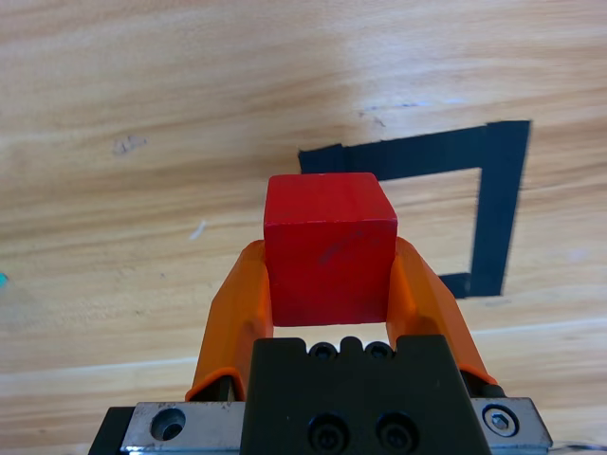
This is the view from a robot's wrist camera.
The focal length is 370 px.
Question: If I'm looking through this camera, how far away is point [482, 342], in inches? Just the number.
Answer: 9.3

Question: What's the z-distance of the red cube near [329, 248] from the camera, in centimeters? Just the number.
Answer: 11.2

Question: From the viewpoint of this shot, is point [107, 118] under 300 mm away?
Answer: Yep

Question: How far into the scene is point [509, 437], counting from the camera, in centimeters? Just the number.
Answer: 6.8

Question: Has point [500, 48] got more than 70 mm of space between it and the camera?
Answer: Yep

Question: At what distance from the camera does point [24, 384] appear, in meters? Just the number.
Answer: 0.267

